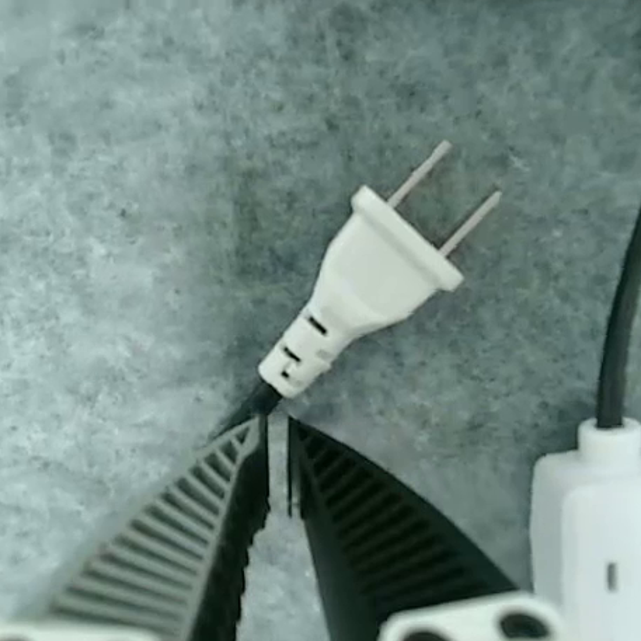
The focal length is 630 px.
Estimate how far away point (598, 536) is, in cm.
11.8
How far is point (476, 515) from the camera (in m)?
0.137
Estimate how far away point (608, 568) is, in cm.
11.9
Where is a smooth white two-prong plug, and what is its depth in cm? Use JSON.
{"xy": [370, 279], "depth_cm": 11.0}
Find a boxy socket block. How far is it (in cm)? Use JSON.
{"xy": [623, 537], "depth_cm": 11.8}
